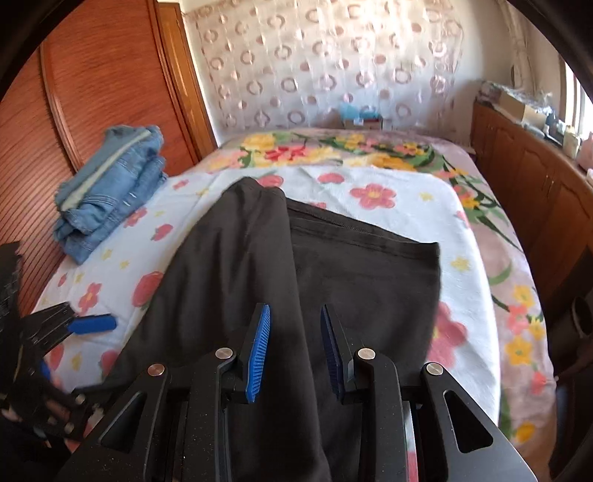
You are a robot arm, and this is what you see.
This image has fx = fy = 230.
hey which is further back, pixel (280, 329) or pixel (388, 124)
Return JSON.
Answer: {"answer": "pixel (388, 124)"}
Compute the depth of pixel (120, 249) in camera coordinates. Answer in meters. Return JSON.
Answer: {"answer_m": 0.278}
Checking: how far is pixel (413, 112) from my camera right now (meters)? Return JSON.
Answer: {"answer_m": 1.411}
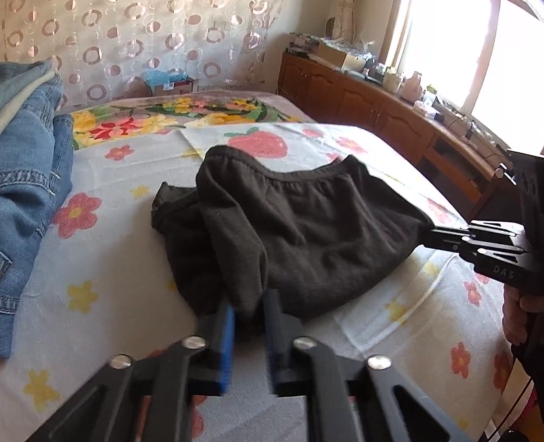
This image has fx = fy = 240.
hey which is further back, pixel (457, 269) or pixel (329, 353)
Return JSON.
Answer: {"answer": "pixel (457, 269)"}
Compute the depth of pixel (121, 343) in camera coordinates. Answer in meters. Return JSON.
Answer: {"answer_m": 0.104}
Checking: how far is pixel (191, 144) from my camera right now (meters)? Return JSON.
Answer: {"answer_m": 0.259}
